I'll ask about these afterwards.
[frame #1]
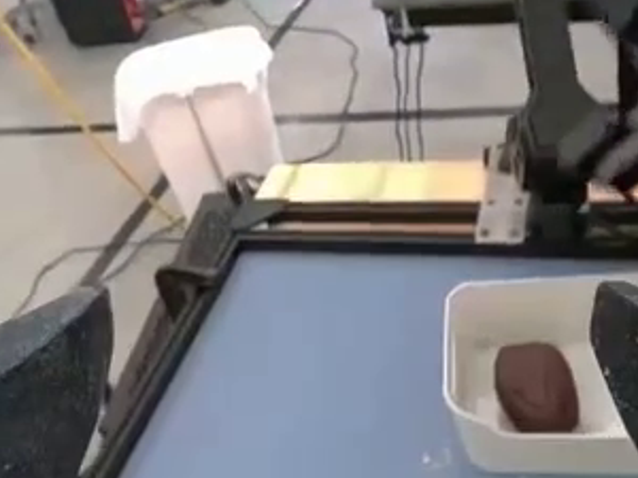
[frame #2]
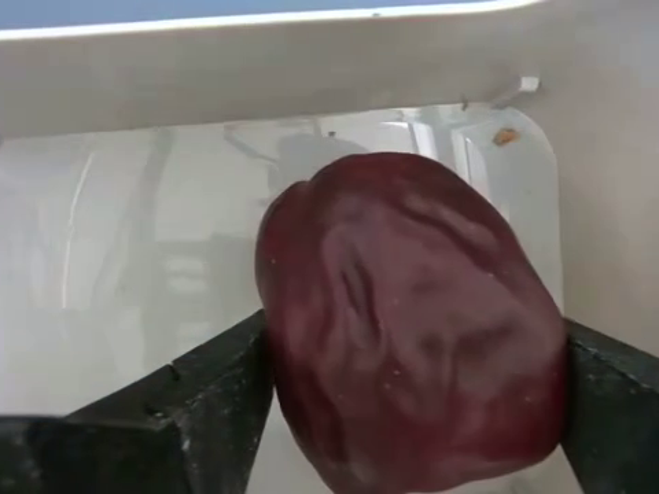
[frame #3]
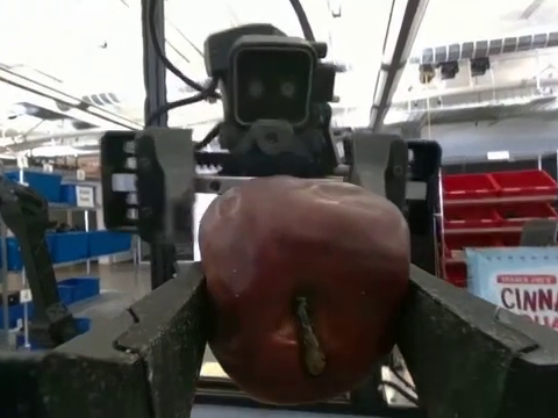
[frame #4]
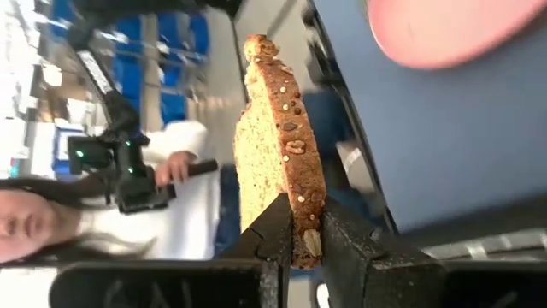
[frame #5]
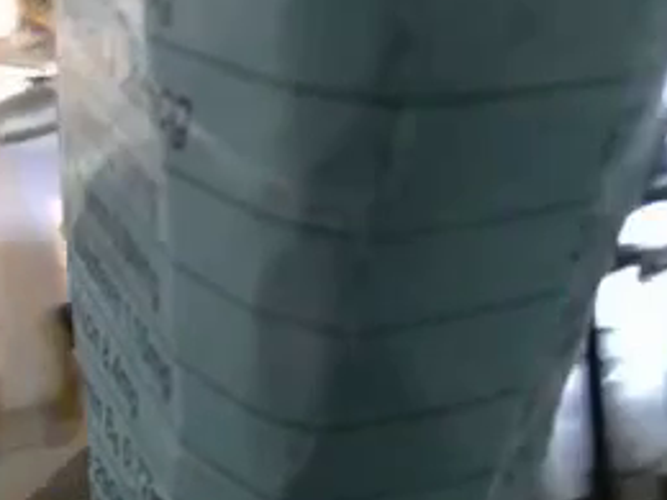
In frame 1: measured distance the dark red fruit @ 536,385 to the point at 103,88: 3.38 m
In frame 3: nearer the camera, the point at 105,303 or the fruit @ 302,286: the fruit @ 302,286
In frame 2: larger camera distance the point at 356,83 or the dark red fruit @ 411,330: the point at 356,83
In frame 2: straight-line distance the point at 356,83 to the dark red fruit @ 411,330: 0.06 m
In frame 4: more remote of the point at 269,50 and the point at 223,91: the point at 223,91
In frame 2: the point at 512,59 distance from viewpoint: 0.10 m
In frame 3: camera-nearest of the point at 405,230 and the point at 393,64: the point at 405,230
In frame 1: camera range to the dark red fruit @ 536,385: 0.53 m
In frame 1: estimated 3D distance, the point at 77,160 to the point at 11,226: 0.45 m
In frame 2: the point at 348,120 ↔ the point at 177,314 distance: 0.08 m
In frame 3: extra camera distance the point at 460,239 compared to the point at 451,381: 3.78 m
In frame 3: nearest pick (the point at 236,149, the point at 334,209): the point at 334,209
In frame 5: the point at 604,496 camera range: 1.01 m
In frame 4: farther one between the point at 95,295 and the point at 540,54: the point at 540,54
